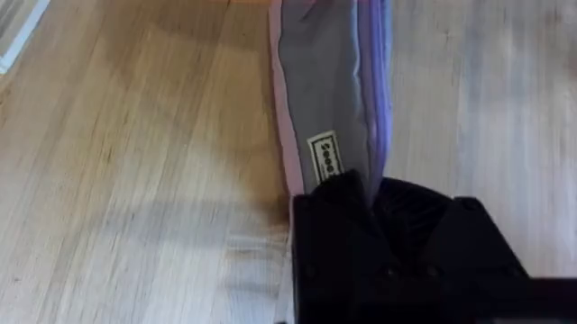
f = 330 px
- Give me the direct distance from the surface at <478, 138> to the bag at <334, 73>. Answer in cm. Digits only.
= 19.0
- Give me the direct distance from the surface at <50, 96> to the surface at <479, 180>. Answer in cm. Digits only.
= 36.9
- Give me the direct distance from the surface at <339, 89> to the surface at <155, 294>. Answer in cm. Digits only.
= 19.3
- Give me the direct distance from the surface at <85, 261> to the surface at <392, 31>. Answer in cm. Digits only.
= 33.0
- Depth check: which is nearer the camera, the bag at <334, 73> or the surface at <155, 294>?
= bag at <334, 73>
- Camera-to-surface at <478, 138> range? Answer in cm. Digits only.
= 31.0
